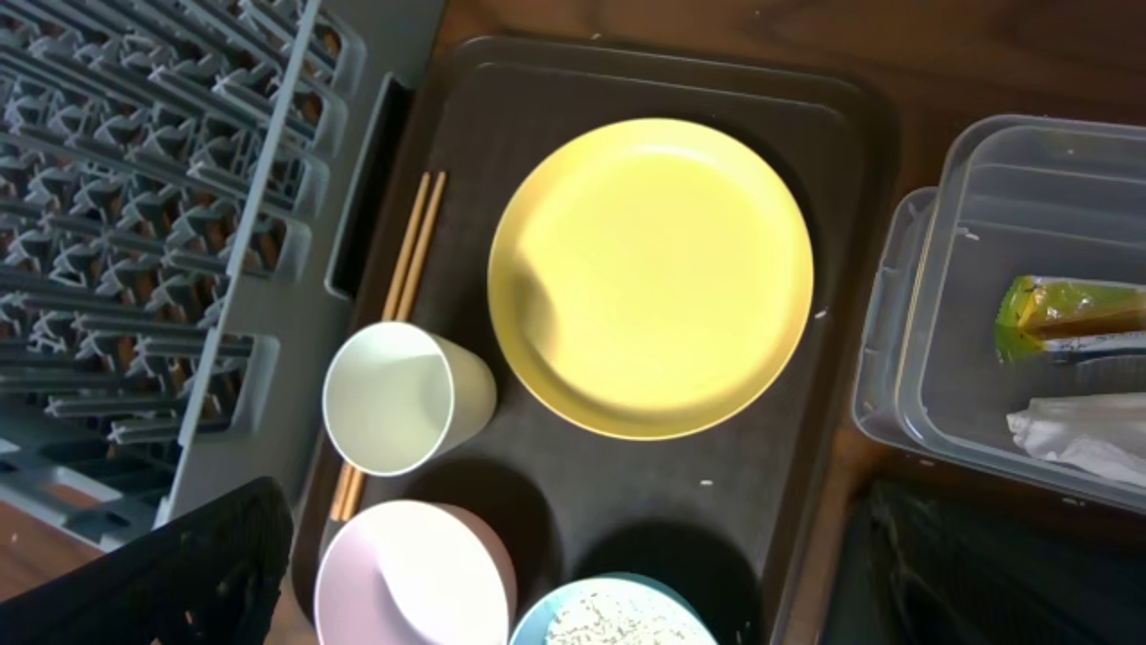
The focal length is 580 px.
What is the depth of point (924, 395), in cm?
29.9
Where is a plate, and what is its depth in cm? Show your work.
Position in the image: (652, 278)
Endpoints: (487, 279), (813, 279)
Span in pixels = 813 - 487 = 326 px
Real span ≈ 18.6 cm
Depth = focal length * real span / span in pixels = 580 * 18.6 / 326 = 33.1 cm
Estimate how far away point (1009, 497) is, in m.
0.29
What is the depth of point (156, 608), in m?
0.07
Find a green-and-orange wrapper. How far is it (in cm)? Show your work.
Position in the image: (1075, 309)
Endpoints: (1069, 278), (1069, 352)
Span in pixels = 352 - 278 = 74 px
Real span ≈ 3.6 cm
Depth = focal length * real span / span in pixels = 580 * 3.6 / 74 = 28.2 cm
